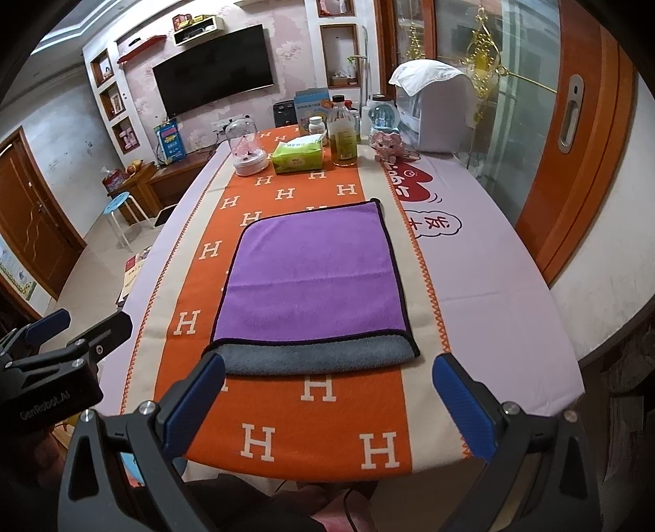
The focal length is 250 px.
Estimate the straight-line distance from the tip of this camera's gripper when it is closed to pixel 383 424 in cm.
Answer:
20.6

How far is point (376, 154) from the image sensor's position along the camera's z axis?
0.687 m

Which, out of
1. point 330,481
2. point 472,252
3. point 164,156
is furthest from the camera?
point 164,156

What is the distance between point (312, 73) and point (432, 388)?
7.823 feet

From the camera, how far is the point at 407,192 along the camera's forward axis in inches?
21.58

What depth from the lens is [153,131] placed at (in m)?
1.795

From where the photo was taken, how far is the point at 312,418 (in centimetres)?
28.1

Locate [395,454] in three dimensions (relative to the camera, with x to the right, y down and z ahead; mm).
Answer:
(79, 207, 240)

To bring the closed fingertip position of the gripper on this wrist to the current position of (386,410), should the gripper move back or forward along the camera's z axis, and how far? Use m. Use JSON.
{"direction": "forward", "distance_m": 0.149}

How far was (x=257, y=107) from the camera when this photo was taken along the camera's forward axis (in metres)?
1.860

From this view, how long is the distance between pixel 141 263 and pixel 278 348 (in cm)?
82.1

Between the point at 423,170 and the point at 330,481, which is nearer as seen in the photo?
the point at 330,481

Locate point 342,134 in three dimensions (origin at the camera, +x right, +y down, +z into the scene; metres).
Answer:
(0.034, -0.381, 0.569)

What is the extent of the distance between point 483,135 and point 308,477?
0.987m

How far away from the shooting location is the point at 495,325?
326 mm

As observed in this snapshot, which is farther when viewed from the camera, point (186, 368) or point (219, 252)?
point (219, 252)

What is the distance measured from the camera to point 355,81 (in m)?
1.668

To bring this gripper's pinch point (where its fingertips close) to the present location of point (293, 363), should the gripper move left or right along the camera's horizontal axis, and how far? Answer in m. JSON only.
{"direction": "left", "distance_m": 0.048}

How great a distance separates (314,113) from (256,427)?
888 mm

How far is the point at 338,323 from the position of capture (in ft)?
1.165

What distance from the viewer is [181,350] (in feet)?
1.157

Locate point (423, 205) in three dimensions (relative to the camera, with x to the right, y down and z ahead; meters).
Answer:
(0.212, -0.171, 0.515)

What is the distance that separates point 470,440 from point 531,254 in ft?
1.766

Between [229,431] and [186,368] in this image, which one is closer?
[229,431]

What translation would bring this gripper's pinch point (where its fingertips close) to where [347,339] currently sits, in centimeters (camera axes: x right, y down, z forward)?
(2.4, 4.3, 20.4)

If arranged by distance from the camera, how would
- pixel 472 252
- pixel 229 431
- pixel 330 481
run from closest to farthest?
pixel 330 481 → pixel 229 431 → pixel 472 252

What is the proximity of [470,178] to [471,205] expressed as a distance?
150 millimetres
